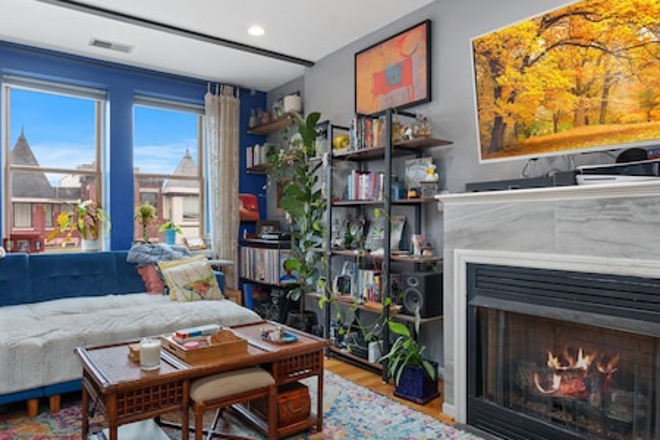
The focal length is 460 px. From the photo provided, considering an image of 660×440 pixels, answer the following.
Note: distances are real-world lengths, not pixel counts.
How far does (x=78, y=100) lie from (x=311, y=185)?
2.37 meters

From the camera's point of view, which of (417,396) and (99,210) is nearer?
(417,396)

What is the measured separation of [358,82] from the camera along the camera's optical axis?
3868 mm

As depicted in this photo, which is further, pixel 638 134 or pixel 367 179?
pixel 367 179

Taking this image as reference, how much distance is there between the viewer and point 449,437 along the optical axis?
226 cm

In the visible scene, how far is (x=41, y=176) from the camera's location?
409 cm

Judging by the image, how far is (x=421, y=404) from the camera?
8.85ft

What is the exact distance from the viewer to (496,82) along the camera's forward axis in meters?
2.64

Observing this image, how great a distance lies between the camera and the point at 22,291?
11.1 ft

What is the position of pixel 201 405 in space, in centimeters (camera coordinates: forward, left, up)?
(182, 53, -76)

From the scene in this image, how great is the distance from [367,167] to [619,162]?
6.53ft

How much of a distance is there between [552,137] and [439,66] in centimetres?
111

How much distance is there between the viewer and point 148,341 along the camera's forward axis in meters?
2.00

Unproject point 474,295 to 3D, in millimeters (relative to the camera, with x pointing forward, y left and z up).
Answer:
(2444, -769, -407)

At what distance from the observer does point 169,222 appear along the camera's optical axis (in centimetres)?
465

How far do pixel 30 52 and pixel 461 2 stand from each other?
3509mm

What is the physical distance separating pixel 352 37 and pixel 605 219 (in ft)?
8.66

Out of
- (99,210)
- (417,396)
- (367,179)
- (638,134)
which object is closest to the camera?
(638,134)

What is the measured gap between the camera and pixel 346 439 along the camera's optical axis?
2221 millimetres

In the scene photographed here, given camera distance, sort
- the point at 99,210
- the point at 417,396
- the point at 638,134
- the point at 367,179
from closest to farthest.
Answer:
the point at 638,134
the point at 417,396
the point at 367,179
the point at 99,210

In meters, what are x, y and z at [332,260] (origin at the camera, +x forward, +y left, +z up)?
(4.01, -0.02, -0.36)

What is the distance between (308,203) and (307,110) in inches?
46.0

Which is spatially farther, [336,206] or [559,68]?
[336,206]
